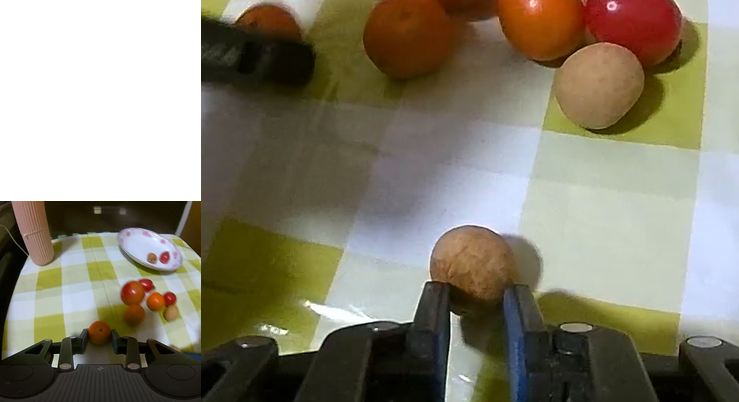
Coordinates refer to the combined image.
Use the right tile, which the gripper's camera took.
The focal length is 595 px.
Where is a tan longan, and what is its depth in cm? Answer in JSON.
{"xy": [599, 84], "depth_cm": 18.6}
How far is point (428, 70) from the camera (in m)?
0.22
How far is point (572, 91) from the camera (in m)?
0.19
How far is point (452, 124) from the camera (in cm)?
21.5
